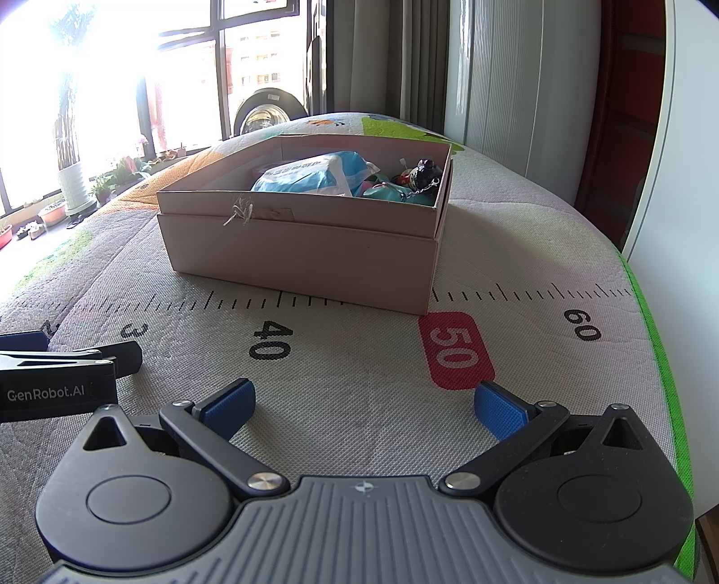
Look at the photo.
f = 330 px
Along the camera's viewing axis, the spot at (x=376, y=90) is 74 centimeters out.
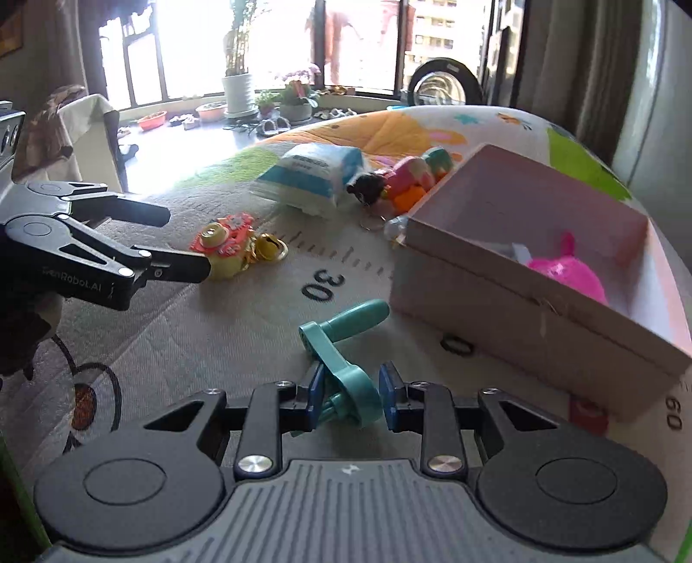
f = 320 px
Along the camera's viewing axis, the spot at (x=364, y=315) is 19 centimeters out.
